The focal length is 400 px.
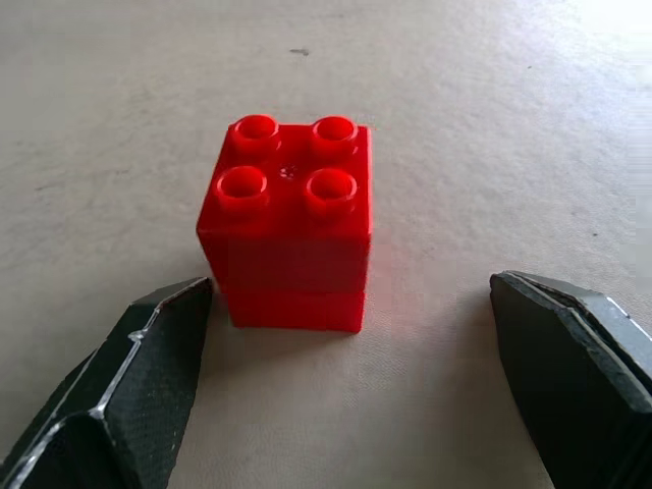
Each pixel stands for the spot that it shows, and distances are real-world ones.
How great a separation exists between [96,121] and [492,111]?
14.4 cm

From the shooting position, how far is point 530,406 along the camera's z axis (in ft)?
0.258

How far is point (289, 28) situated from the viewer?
0.182m

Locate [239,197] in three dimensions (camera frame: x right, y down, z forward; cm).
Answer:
(-1.5, -0.9, 7.6)

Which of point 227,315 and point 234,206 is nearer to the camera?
point 234,206

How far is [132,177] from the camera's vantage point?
0.428 feet

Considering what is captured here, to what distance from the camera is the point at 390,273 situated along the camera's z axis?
10.5cm

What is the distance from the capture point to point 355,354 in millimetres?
94

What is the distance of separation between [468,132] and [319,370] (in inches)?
3.73

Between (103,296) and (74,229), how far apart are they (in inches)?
1.11

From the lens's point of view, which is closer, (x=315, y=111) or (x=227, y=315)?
(x=227, y=315)

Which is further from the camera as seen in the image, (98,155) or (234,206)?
(98,155)

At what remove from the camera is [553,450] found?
0.233 ft

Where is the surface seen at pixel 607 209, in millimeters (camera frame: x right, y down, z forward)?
(83, -10, 115)

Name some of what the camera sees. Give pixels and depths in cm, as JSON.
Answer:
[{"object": "red cube", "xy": [290, 229], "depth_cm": 7.4}]

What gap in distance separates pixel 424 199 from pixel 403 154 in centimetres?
2.0

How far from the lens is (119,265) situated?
0.361 feet

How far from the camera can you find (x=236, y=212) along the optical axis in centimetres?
7.3
